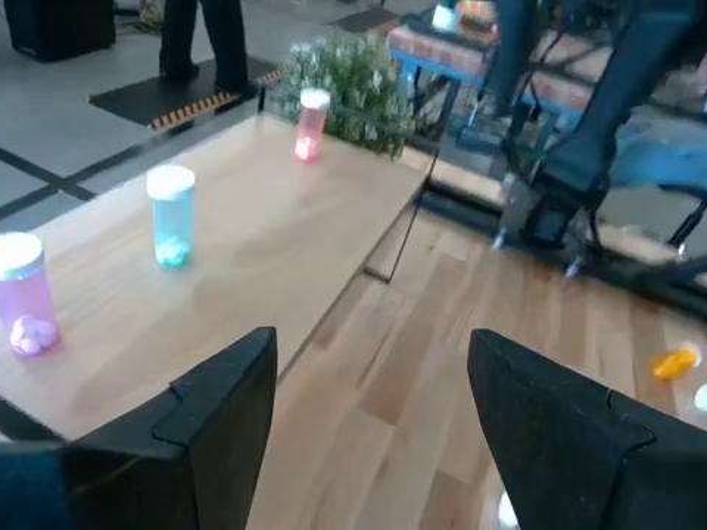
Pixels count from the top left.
how far away is the pale green bottle located at (171, 217) from the pink bottle located at (19, 295)
9.3 cm.

the pink bottle located at (19, 295) or the pale green bottle located at (171, 217) nearer to camera
The pink bottle.

Pixel (167, 373) from the salmon-red bottle located at (308, 124), distance?
27.5 cm.

